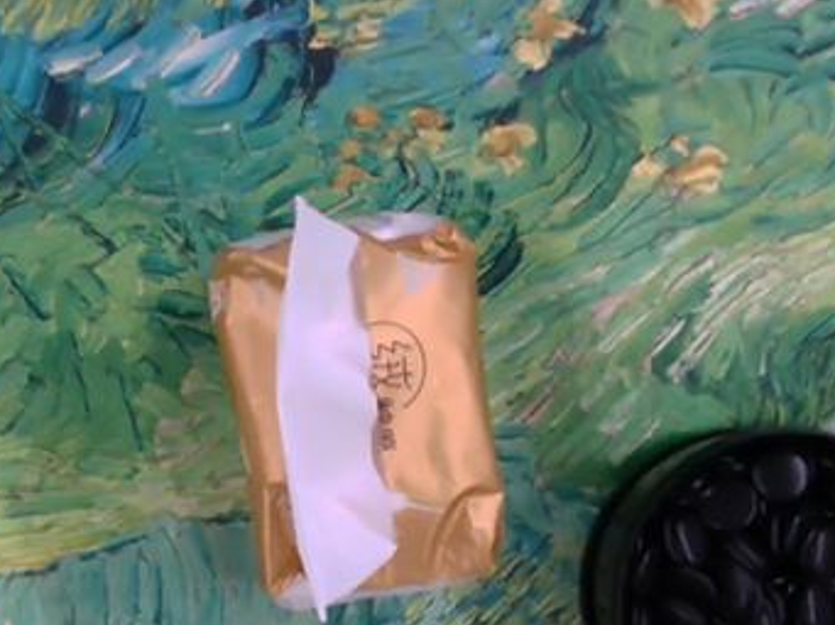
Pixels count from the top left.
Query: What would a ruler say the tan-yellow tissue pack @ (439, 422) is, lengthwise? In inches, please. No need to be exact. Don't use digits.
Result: Five inches.
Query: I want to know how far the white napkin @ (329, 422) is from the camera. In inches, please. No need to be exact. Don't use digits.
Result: Fourteen inches.
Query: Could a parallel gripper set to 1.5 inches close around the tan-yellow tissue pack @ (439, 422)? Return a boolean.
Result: False
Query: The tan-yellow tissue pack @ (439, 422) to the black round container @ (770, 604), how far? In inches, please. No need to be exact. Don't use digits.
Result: Five inches.
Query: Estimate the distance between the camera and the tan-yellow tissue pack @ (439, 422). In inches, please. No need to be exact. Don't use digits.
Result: Fifteen inches.
